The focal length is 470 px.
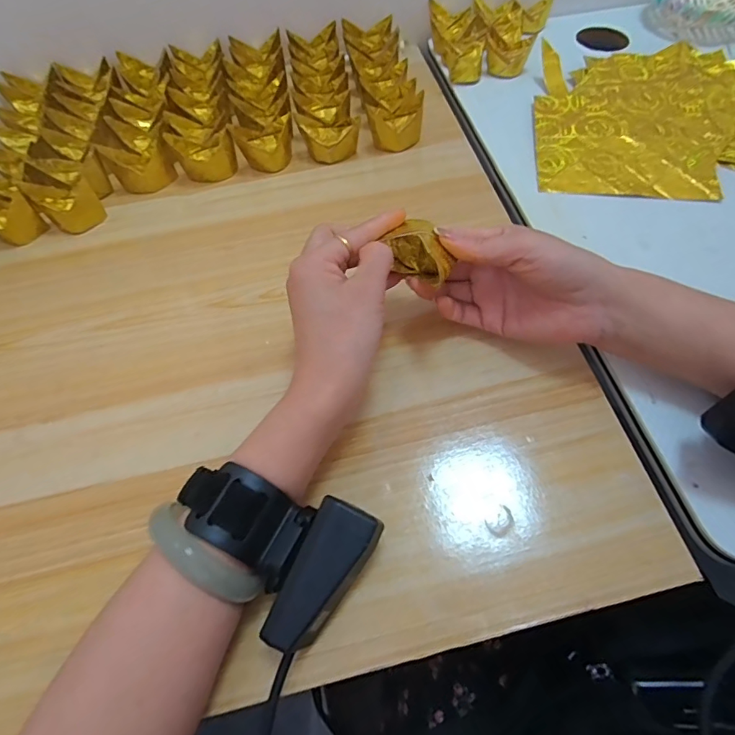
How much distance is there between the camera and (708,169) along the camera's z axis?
1.237 ft

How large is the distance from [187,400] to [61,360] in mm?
111

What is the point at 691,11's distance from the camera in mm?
464

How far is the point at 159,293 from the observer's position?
377 millimetres

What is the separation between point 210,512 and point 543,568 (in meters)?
0.18

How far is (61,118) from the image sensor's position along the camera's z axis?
460mm

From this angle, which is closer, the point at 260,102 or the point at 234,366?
the point at 234,366

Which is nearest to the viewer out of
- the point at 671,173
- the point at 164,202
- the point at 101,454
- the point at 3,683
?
the point at 3,683

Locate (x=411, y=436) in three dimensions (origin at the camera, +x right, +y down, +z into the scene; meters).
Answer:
(0.029, 0.043, 0.302)

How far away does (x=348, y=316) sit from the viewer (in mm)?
255

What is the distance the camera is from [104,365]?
0.35m

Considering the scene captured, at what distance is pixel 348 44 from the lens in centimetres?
47.9

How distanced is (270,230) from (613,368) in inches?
11.50

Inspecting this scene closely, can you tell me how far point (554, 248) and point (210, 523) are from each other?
23.3 centimetres

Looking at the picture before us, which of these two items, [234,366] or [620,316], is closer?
[620,316]

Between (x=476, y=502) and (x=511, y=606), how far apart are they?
0.05 meters

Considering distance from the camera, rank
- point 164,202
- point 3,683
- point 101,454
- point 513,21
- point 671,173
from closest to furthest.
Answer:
point 3,683, point 101,454, point 671,173, point 164,202, point 513,21

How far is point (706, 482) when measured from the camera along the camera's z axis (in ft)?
0.86

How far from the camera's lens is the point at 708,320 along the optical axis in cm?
25.4

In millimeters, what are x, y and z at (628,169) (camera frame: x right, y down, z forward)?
(230, -175, 387)

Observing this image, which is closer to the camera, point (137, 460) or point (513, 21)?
point (137, 460)

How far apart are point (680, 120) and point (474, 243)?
298 mm

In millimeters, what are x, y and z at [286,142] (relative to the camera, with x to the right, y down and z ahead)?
(-77, -215, 430)
